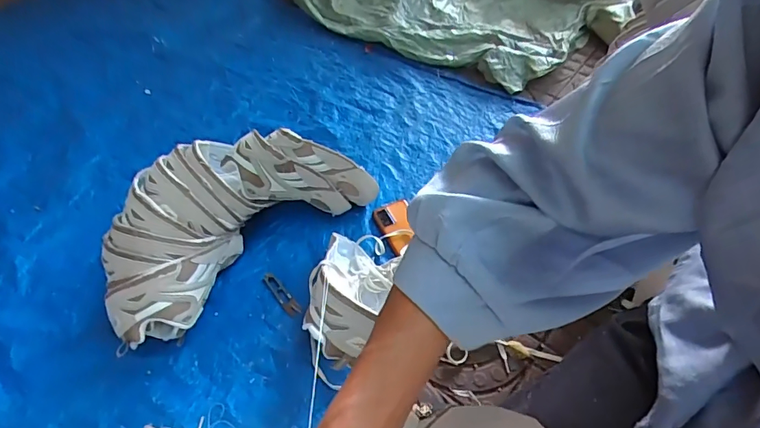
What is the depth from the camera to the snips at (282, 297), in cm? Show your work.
Opposite edges: (265, 274), (297, 314)
Actual span across the line of sight ≈ 9.0 cm
Apparent span = √((297 - 265)² + (314 - 274)²) = 51 px
Focal length ≈ 450 px
Distance = focal length × actual span / apparent span = 450 × 9.0 / 51 = 79.4 cm
